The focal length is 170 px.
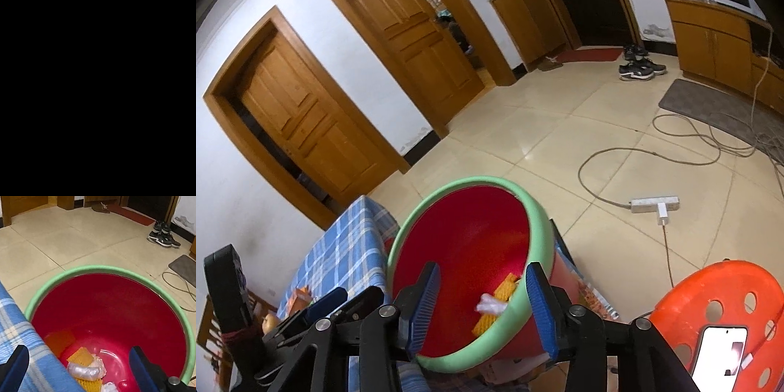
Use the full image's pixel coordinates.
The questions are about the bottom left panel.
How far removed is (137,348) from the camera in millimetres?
106

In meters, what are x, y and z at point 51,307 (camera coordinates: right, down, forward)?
(-0.076, 0.021, 0.267)

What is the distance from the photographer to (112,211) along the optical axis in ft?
7.220

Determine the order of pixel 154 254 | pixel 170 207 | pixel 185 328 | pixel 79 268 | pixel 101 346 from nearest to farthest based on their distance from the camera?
pixel 185 328, pixel 79 268, pixel 101 346, pixel 154 254, pixel 170 207

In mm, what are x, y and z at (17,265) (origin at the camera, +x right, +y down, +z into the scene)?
(-572, -209, 1096)

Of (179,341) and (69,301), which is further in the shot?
(69,301)

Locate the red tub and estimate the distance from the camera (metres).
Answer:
[191,341], 0.198 metres

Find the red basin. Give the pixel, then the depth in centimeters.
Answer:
(110, 314), 35.7 centimeters

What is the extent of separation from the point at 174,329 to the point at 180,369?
0.229 feet

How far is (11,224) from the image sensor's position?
1.566 meters

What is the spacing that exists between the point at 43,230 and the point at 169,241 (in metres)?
1.310

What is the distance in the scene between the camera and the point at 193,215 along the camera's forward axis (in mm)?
1789

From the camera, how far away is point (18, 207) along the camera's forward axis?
1.752 m

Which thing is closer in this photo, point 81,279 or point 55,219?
point 81,279

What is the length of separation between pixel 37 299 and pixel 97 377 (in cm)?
23.4

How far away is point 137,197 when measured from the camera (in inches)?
94.34

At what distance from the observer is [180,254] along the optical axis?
162.3 centimetres

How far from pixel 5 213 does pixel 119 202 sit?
6.055ft

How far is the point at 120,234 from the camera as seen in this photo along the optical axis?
1.670 m
